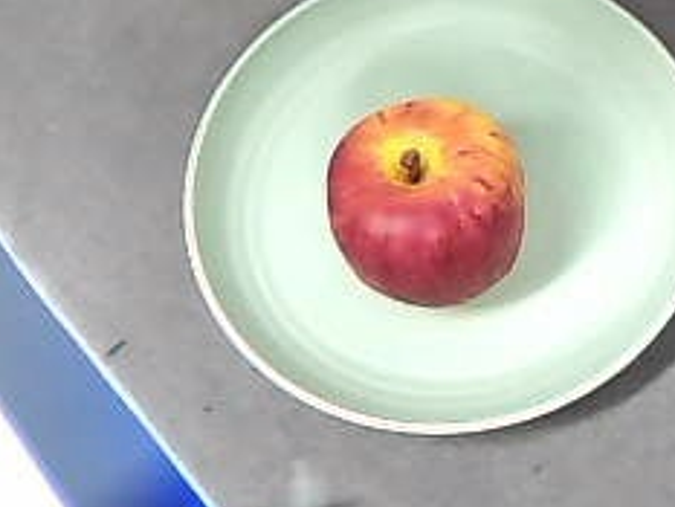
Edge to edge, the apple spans 7 centimetres.
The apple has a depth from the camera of 45 centimetres.
